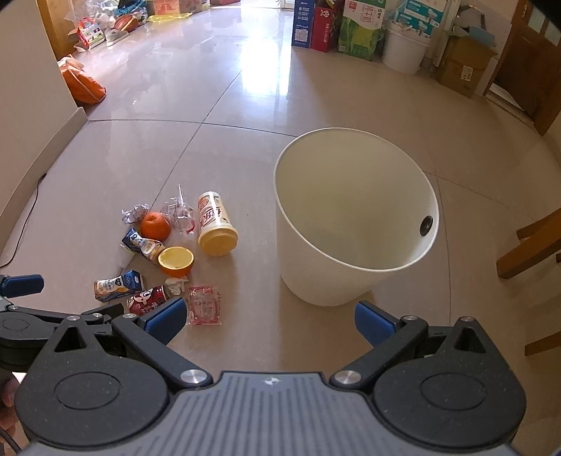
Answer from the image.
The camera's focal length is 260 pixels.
**Question:** How far is the point at (465, 145) from where the picture was taken?
A) 151.7 centimetres
B) 84.7 centimetres
**Answer:** B

**Question:** Could you figure out which of the wrapper @ (203, 305) and the point at (209, 60) is farther away?
A) the wrapper @ (203, 305)
B) the point at (209, 60)
**Answer:** B

**Question:** Work out which of the white bucket @ (405, 48) and the bin @ (350, 218) is closer to the camera.
A) the white bucket
B) the bin
**Answer:** B

**Question:** Is the point at (333, 382) nearer to the point the photo was taken from than the point at (201, 325)?
A) Yes
B) No
**Answer:** A

**Question:** distance camera the point at (406, 194)
A) 11.9 centimetres
B) 71.9 centimetres
C) 39.4 centimetres
D) 21.6 centimetres
**Answer:** C

**Question:** At what distance from the camera does the point at (416, 180) appear?
A) 36.7 centimetres
B) 11.8 centimetres
C) 20.8 centimetres
**Answer:** A

**Question:** Say whether the point at (322, 400) is located less than 2.7 centimetres from the camera that shot this.
A) No
B) Yes
**Answer:** A

**Question:** Please estimate how far the bin @ (350, 218) lies from the white bucket @ (405, 48).
A) 119.2 centimetres
B) 55.8 centimetres
**Answer:** A

